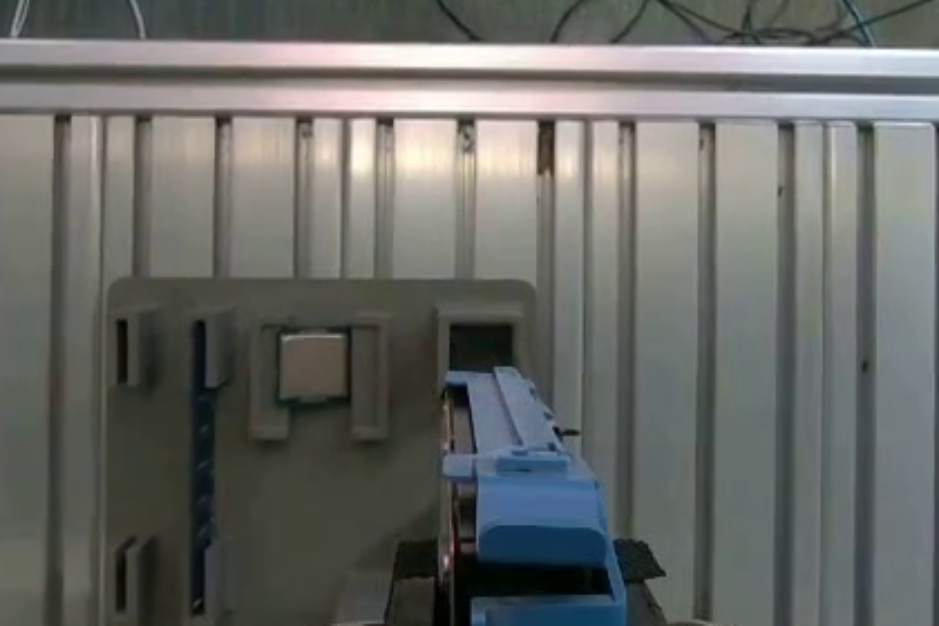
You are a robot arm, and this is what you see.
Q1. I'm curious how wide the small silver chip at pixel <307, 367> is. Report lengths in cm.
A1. 3.1 centimeters

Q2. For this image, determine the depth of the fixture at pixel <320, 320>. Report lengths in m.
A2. 0.426 meters

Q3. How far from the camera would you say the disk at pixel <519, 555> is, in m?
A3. 0.126 meters

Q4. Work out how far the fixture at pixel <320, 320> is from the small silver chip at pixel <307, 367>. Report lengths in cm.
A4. 2.3 centimeters

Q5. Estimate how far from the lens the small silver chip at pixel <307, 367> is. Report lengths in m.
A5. 0.418 meters

